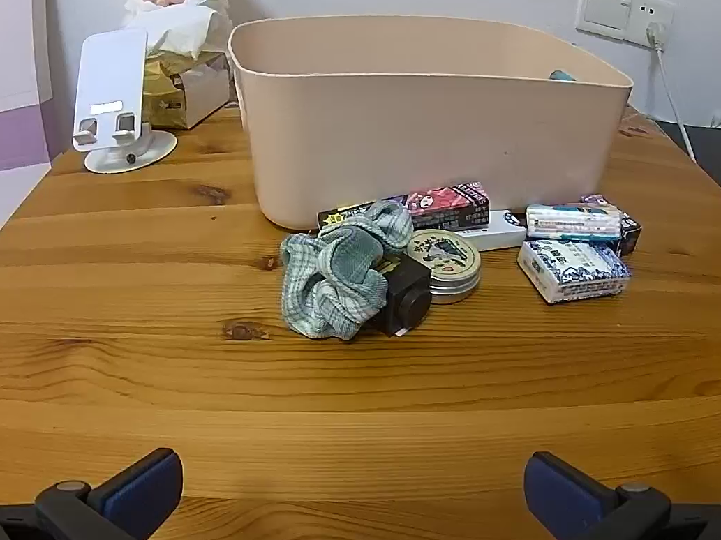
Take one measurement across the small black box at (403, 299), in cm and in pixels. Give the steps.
Physical span ~ 4.3 cm
Edge pixels: (390, 336), (417, 261)
Span in the image = sqrt((417 - 390)**2 + (336 - 261)**2) = 80 px
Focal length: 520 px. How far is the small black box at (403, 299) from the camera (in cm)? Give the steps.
Depth = focal length * physical span / span in the image = 520 * 4.3 / 80 = 27.9 cm
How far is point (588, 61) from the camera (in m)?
0.37
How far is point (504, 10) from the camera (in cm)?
62.5
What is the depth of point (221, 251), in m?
0.34
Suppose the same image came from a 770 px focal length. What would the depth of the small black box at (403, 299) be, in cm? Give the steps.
Depth = focal length * physical span / span in the image = 770 * 4.3 / 80 = 41.4 cm
